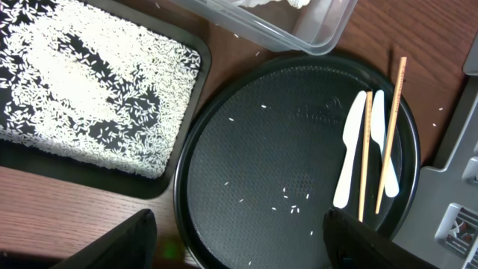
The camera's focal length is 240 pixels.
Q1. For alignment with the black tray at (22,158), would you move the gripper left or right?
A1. left

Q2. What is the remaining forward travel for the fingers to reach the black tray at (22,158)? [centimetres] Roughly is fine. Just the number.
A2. 15

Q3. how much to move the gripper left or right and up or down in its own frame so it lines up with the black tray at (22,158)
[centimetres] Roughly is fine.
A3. left 23, down 6

